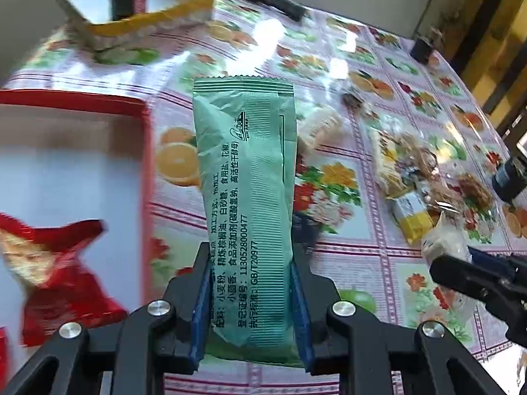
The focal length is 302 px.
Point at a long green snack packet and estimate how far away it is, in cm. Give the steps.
Location: (249, 185)
Edge pixels: (207, 223), (291, 220)
Span in pixels = sqrt((291 - 207)^2 + (223 - 220)^2) = 84 px
Actual span ≈ 3.1 cm
Distance = focal length * actual span / span in pixels = 302 * 3.1 / 84 = 11.1 cm
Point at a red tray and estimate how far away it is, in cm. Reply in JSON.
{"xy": [26, 97], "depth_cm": 18.8}
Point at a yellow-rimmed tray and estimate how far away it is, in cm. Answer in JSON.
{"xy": [156, 17], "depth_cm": 30.8}
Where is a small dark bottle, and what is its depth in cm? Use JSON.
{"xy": [423, 46], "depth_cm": 55.9}
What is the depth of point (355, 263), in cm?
24.0
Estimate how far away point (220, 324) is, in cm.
9.7
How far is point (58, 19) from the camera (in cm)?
107.8
